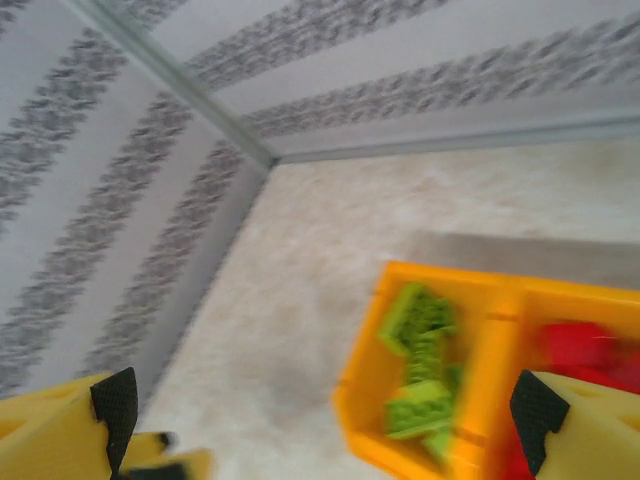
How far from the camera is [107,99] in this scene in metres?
0.633

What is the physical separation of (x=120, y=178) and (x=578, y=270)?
66.0 cm

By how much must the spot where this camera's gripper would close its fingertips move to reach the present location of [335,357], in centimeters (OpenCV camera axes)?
(1.7, 9.9, 37.2)

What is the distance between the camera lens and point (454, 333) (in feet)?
1.239

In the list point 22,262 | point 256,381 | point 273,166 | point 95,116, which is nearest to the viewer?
point 256,381

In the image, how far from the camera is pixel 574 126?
1.379 feet

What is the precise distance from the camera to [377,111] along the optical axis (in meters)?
0.563

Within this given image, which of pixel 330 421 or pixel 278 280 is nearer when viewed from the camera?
pixel 330 421

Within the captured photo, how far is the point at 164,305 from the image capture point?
0.730 m

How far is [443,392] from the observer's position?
318 mm

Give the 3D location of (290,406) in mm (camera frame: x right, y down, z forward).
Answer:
(-36, 195, 472)

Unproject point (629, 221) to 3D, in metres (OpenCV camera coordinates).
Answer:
(0.272, -0.020, 0.342)

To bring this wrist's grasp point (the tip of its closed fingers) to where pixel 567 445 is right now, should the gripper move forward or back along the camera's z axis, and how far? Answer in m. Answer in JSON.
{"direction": "back", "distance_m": 0.019}

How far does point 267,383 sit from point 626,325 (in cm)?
39.2

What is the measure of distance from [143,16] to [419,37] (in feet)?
1.442

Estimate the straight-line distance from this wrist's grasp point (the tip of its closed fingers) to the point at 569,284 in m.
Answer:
0.251

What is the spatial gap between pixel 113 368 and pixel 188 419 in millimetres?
200

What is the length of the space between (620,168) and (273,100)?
1.612ft

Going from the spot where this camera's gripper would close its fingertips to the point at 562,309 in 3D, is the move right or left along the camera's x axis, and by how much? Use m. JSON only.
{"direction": "right", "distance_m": 0.180}

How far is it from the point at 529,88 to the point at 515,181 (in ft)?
0.326

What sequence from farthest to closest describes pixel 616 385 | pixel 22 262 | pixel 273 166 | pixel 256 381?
pixel 273 166, pixel 22 262, pixel 256 381, pixel 616 385

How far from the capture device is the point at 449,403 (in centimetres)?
31.9

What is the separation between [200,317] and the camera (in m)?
0.689

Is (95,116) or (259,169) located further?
(259,169)

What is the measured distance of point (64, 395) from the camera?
7.8cm

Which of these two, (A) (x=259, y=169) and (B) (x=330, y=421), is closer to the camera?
(B) (x=330, y=421)

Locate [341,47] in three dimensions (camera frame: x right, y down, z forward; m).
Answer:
(0.026, -0.245, 0.486)
